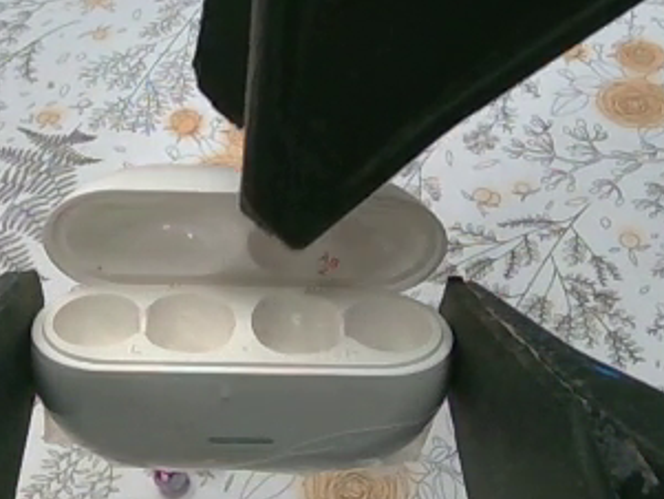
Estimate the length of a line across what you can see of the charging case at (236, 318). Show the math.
Real span ~ 6.4 cm
Edges: (41, 312), (446, 325)
Span in pixels = sqrt((446 - 41)**2 + (325 - 312)**2) = 405 px
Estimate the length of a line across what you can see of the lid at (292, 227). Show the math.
Real span ~ 6.7 cm
Edges: (47, 223), (444, 231)
Span in pixels = sqrt((444 - 47)**2 + (231 - 223)**2) = 397 px
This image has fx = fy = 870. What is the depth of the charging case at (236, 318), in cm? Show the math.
Distance = focal length * real span / span in pixels = 870 * 6.4 / 405 = 13.7 cm
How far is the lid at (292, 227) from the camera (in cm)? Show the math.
Distance = focal length * real span / span in pixels = 870 * 6.7 / 397 = 14.7 cm
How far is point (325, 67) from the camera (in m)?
0.114
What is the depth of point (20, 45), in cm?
54.9
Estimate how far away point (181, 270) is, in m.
0.145
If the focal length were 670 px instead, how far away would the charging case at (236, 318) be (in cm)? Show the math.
Distance = focal length * real span / span in pixels = 670 * 6.4 / 405 = 10.6 cm
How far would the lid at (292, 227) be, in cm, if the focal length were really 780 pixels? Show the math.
Distance = focal length * real span / span in pixels = 780 * 6.7 / 397 = 13.2 cm
